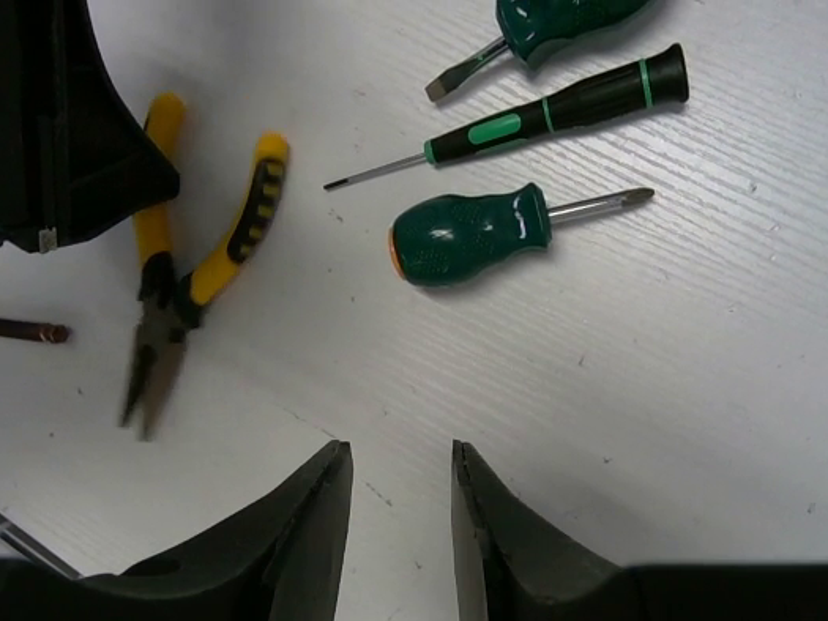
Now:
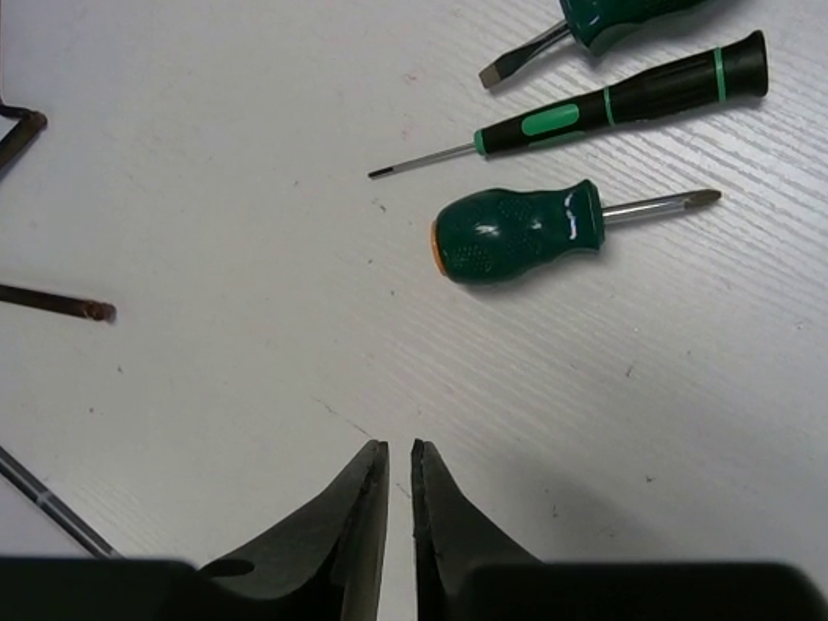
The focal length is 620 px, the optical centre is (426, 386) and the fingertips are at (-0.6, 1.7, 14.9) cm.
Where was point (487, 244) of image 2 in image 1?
[442, 247]
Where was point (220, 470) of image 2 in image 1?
[189, 486]
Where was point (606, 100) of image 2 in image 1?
[545, 109]
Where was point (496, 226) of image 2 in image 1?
[449, 229]
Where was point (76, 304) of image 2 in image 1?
[28, 328]
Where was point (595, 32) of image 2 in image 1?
[531, 47]
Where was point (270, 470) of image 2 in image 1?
[240, 481]
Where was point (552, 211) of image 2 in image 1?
[502, 214]
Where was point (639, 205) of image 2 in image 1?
[581, 205]
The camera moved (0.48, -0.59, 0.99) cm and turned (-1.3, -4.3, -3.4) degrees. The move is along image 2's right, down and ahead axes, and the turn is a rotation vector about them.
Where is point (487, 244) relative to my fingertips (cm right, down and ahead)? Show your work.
In image 1: (442, 247)
Lens distortion: small
With the camera's turn undone = (442, 247) rotated by (1.3, 4.3, 3.4) degrees = (498, 234)
Shift in x = 498 - 487 = 11 px
Pixels from centre = 498 - 426 = 72 px
Depth = (focal length * move right - pixels from centre * move ahead) / shift = (620 * 0.48 - 72 * 0.99) / 11 = (297.6 - 71.28) / 11 = 226.32 / 11 = 20.6 cm
Right of the camera = (x - centre x) * depth / focal length = (487 - 426) * 20.6 / 620 = 2.0 cm
Down from the camera = (y - centre y) * depth / focal length = (244 - 386) * 20.6 / 620 = -4.7 cm
From the fingertips = (right, down, depth) - fingertips = (2.0, -4.7, 20.6) - (-0.6, 1.7, 14.9) = (2.6, -6.4, 5.7) cm
Would the fingertips close on that exact spot? no
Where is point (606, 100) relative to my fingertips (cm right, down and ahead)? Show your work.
In image 1: (545, 109)
Lens distortion: small
With the camera's turn undone = (545, 109) rotated by (1.3, 4.3, 3.4) degrees = (613, 96)
Shift in x = 613 - 606 = 7 px, too small to triangulate
Estimated depth ~ 20.9 cm
Right of the camera ~ 6.1 cm
Down from the camera ~ -9.8 cm
From the fingertips = (right, down, depth) - fingertips = (6.1, -9.8, 20.9) - (-0.6, 1.7, 14.9) = (6.7, -11.5, 6.0) cm
Would the fingertips close on that exact spot? no
